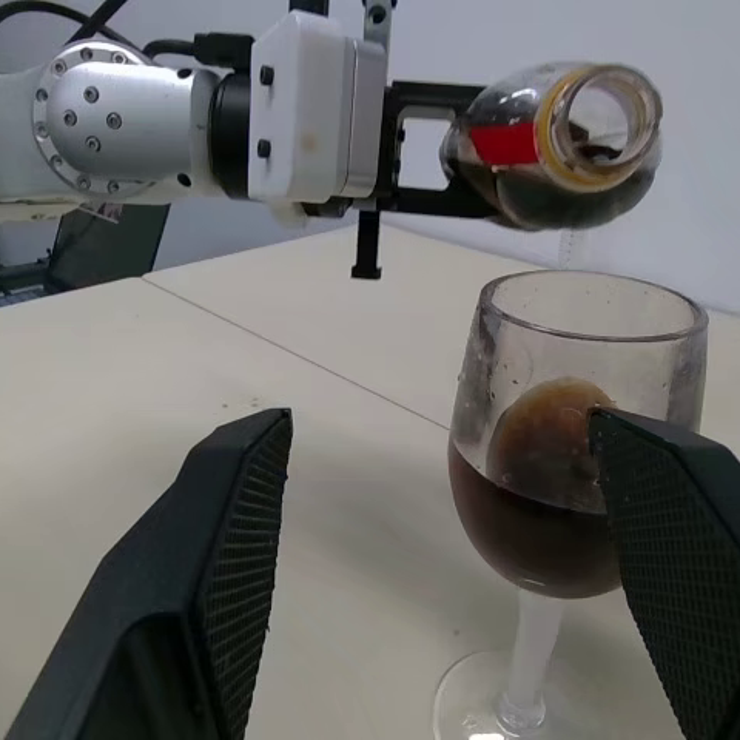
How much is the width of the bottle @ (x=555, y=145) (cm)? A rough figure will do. 5 cm
